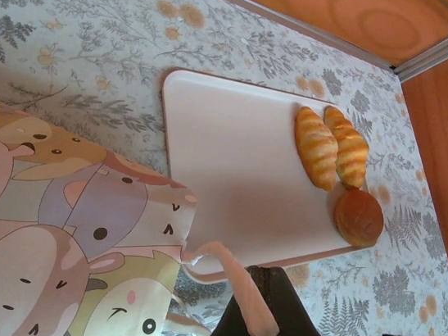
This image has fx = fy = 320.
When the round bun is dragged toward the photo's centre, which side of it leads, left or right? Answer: Left.
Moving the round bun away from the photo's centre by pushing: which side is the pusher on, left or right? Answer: Left.
